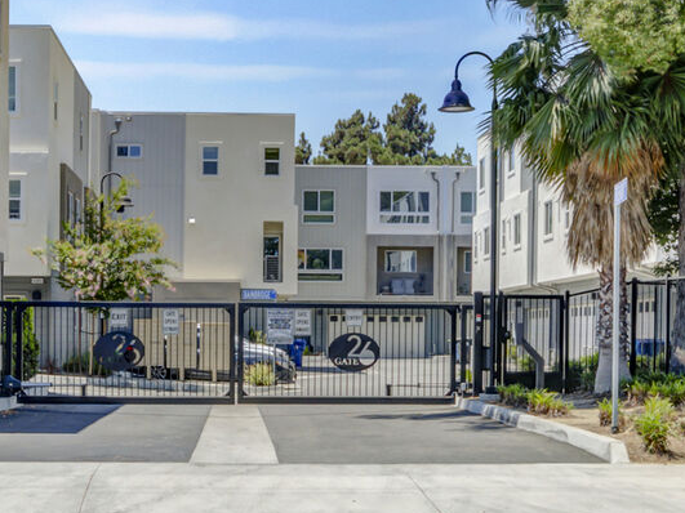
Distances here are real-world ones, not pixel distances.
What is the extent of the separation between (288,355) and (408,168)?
35.6 m

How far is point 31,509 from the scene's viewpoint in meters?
11.6

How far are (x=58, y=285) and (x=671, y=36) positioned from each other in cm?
2452

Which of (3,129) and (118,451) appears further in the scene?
(3,129)

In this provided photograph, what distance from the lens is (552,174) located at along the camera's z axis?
22.4 metres

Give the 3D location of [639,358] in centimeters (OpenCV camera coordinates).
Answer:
(517, 178, 2377)

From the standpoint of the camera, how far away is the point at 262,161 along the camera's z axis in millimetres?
53259

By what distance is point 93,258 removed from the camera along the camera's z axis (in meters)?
34.9

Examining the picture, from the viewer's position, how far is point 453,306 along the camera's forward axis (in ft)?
81.2

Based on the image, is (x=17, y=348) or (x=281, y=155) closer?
(x=17, y=348)

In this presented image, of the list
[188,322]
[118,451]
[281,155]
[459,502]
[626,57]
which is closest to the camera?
[459,502]

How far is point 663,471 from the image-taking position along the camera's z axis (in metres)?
14.4

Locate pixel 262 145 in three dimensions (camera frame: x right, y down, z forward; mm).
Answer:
(-3233, -4512, 53132)

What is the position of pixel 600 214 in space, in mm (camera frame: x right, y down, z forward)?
(4217, -700, 22085)

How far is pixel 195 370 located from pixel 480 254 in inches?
1048

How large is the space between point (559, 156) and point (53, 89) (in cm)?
2248

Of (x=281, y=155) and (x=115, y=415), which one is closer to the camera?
(x=115, y=415)

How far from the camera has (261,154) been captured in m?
53.2

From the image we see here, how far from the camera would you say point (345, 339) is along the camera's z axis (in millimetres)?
24465

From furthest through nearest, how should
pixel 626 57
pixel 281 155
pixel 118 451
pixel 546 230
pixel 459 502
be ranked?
pixel 281 155 > pixel 546 230 > pixel 626 57 > pixel 118 451 > pixel 459 502

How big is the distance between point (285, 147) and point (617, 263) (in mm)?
36240

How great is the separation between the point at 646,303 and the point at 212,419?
38.0 feet

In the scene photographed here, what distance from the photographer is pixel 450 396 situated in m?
24.2
